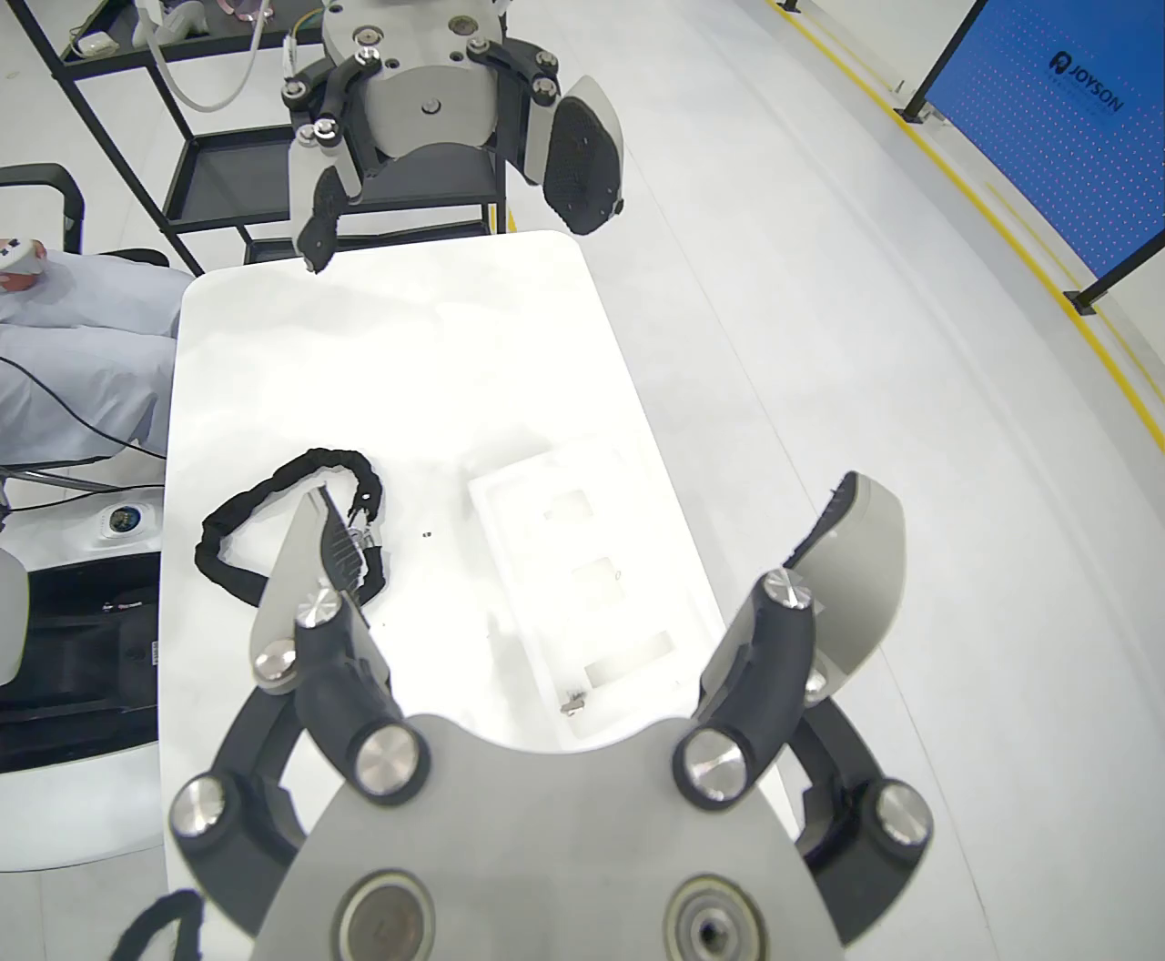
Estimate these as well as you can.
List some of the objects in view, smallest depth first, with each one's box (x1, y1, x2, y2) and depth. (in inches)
- white foam tray: [469, 440, 723, 749], 17.9 in
- black metal cart: [6, 0, 507, 276], 39.5 in

